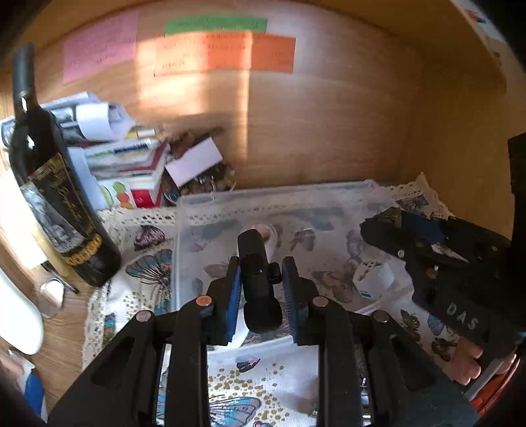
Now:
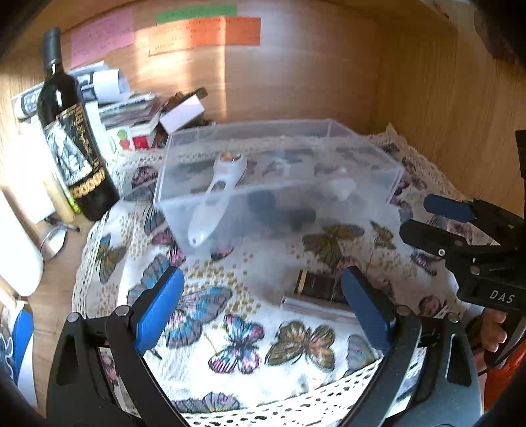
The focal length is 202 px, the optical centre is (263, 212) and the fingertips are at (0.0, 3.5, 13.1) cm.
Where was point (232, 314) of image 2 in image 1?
[261, 421]
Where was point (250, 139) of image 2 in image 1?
[275, 195]
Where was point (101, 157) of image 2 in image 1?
[94, 218]
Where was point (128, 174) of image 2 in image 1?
[130, 232]
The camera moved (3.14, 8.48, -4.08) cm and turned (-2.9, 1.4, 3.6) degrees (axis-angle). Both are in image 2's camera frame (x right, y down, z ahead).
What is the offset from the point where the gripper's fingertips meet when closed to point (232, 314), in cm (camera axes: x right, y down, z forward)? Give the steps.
In image 1: (261, 421)
Lens distortion: too large to triangulate
Estimated depth ≈ 14.5 cm
Right of the camera ≈ -2.4 cm
Down from the camera ≈ 8.1 cm
From the fingertips = (right, down, depth) − fingertips = (-2.4, 8.1, 14.5) − (0.0, 3.5, 13.1) = (-2.4, 4.6, 1.4) cm
Would the fingertips close on that exact spot? no
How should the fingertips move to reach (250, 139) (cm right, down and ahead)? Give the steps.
In image 1: (275, 195)
Lens distortion: too large to triangulate
Estimated depth ≈ 29.9 cm
Right of the camera ≈ -2.0 cm
Down from the camera ≈ -11.4 cm
From the fingertips = (right, down, depth) − fingertips = (-2.0, -11.4, 29.9) − (0.0, 3.5, 13.1) = (-2.0, -14.9, 16.8) cm
Would the fingertips close on that exact spot? no
